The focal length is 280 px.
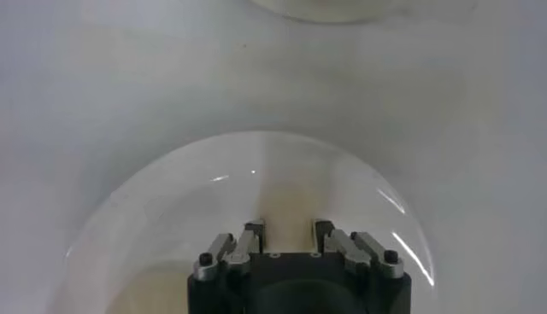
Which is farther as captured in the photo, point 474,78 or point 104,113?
point 474,78

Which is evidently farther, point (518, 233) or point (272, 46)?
point (518, 233)

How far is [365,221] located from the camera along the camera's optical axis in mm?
246

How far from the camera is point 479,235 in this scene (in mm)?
274

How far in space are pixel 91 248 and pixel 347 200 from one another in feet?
0.686

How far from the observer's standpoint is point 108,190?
222 mm

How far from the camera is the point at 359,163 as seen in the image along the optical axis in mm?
245

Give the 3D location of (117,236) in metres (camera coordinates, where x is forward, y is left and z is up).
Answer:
(0.219, 0.124, -0.058)

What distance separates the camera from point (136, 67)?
225mm

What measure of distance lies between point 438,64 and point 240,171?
212mm

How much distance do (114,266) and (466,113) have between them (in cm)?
34.0

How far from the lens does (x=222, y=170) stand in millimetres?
229

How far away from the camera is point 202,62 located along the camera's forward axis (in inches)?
9.13

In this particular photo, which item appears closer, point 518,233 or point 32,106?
point 32,106

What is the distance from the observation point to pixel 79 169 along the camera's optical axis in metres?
0.219

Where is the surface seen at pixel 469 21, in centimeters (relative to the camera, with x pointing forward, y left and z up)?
(27.0, -18.8, 13.6)

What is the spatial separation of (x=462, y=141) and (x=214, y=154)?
234 millimetres
